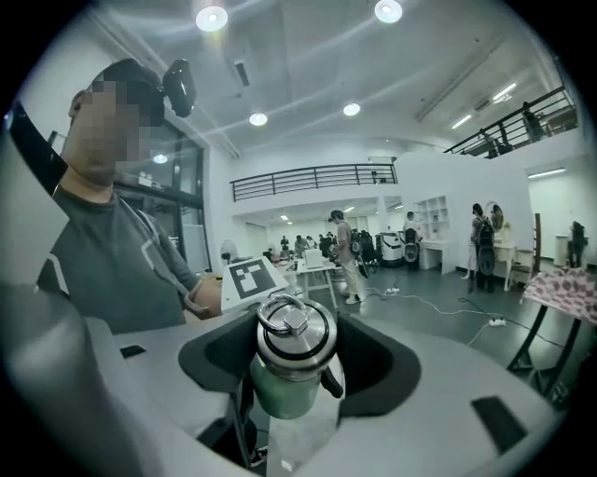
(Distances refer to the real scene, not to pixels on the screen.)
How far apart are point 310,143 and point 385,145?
3513mm

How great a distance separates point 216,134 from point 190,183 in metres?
1.87

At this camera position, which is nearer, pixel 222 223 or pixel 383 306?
pixel 383 306

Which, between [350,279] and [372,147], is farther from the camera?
[372,147]

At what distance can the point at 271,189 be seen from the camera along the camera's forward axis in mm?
5004

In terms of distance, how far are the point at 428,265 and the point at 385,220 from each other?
2.25 m

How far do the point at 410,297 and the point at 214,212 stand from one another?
5.67 metres

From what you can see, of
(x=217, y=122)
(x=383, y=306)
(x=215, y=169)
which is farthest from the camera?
(x=215, y=169)

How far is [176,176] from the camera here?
3.27 meters

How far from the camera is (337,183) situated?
4980 mm

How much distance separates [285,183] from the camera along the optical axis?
499.3 cm

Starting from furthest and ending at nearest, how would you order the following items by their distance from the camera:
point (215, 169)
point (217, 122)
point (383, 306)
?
point (215, 169), point (217, 122), point (383, 306)

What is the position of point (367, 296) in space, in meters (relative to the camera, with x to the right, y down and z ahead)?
(1.406, 1.068, 2.566)

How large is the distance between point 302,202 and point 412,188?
3795 mm

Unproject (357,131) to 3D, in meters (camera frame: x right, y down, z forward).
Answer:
(2.522, -4.718, 4.771)

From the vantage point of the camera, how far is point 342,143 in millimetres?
4927

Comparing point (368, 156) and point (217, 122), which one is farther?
point (368, 156)

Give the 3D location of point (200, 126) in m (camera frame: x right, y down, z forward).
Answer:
(-3.086, -3.717, 3.149)

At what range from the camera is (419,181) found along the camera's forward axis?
3.35 m

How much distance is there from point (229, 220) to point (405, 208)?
6.41 metres

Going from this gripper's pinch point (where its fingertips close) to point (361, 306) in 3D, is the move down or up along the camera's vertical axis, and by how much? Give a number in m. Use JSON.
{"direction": "down", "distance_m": 1.056}

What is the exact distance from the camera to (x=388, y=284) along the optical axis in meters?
2.91

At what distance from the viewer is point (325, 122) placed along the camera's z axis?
428.0cm

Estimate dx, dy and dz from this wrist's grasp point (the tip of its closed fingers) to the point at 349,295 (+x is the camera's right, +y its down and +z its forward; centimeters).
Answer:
(106.0, 101.7, 259.3)

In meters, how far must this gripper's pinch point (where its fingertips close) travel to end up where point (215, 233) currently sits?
4.99

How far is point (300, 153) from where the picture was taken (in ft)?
16.16

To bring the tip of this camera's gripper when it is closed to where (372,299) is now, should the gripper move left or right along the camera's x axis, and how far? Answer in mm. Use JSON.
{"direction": "right", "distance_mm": 1431}
